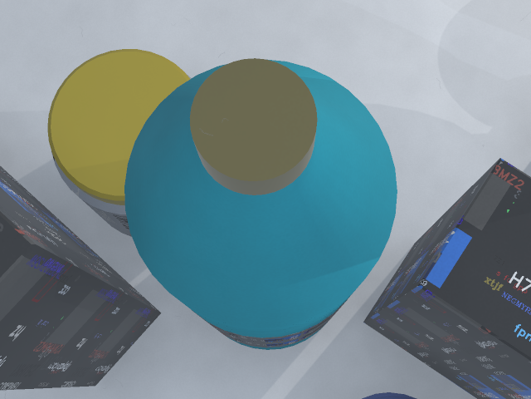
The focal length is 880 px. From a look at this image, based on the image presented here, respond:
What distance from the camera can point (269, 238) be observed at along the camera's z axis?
0.241m

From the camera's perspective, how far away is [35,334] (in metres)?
0.314

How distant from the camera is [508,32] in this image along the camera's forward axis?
0.539m

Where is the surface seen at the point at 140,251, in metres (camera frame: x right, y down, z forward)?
(-0.040, 0.016, 0.279)

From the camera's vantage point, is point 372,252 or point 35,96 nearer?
point 372,252

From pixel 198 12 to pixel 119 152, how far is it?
16.0 cm

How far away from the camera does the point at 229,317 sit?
27.3 cm

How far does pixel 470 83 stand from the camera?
0.533 m

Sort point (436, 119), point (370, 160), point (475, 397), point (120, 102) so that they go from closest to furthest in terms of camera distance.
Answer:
point (370, 160), point (120, 102), point (475, 397), point (436, 119)

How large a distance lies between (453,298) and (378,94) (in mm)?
248

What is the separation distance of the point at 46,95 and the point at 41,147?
0.108ft

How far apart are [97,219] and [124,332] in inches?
3.53

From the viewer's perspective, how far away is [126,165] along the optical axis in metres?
0.416

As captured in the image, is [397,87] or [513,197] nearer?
[513,197]

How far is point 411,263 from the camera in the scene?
1.374ft

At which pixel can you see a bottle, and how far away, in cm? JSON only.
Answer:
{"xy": [261, 199], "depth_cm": 22.3}

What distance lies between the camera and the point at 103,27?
544 mm

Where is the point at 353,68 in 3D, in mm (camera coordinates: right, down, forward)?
(53, -79, 536)
